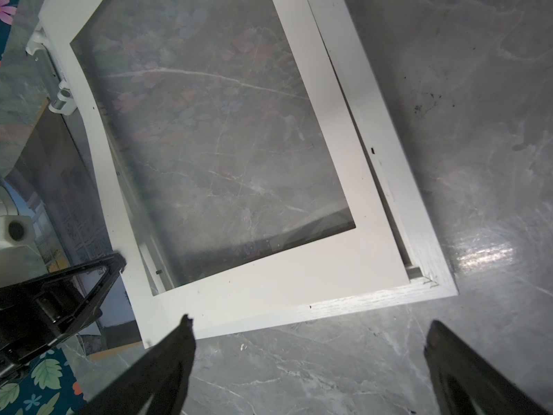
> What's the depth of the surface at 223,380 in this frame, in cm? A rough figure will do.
35
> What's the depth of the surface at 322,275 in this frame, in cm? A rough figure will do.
21
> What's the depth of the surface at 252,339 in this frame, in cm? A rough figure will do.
30
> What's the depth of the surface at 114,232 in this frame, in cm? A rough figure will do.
37
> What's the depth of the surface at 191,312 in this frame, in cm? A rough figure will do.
32
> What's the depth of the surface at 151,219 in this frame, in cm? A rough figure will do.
35
